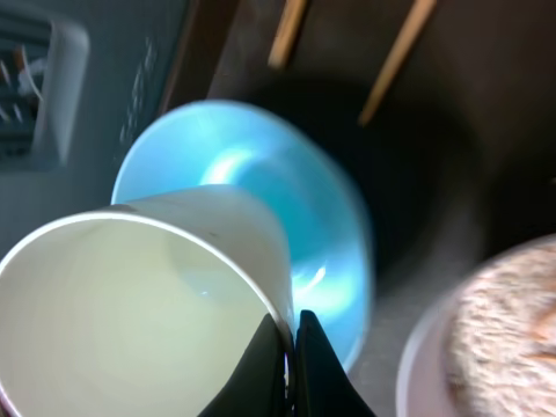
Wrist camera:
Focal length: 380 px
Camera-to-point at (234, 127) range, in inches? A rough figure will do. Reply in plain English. About 6 in.
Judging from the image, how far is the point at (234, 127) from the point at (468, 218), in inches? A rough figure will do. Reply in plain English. Roughly 4 in in a straight line.
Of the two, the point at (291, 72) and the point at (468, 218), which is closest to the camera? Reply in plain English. Should be the point at (468, 218).
